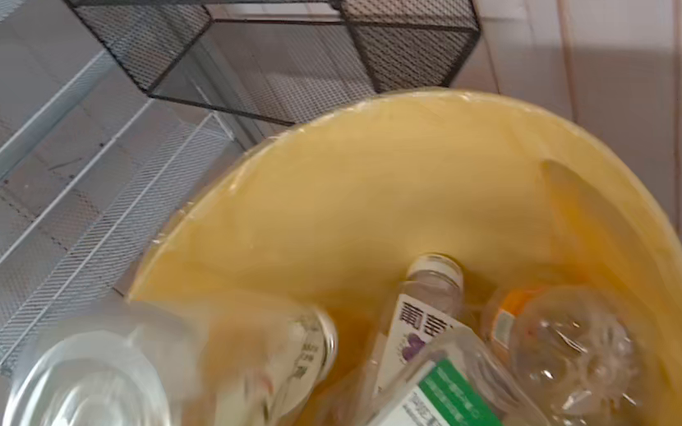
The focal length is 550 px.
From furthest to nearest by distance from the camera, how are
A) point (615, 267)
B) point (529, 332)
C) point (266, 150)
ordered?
point (266, 150) → point (529, 332) → point (615, 267)

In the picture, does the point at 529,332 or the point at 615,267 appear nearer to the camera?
the point at 615,267

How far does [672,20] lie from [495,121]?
18.0cm

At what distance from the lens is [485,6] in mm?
428

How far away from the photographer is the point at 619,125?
0.44m

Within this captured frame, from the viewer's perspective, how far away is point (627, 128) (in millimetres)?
435

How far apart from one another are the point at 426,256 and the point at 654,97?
0.21m

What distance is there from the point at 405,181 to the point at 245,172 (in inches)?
3.77

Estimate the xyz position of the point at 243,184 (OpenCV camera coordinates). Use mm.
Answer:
(-57, -17, 321)

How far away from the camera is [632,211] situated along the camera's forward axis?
0.696 feet

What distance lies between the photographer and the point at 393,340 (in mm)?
325

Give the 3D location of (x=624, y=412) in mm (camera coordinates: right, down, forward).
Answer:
(129, 84, 255)

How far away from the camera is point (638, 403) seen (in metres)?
0.25

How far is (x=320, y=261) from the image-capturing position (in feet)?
1.22

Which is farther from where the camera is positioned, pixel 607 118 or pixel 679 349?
pixel 607 118

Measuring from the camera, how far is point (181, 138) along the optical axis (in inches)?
28.90

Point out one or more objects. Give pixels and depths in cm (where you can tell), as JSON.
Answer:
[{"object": "bin", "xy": [373, 195], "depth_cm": 34.6}, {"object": "clear bottle", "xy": [116, 417]}]

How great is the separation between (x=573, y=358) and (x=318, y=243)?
16.5 centimetres
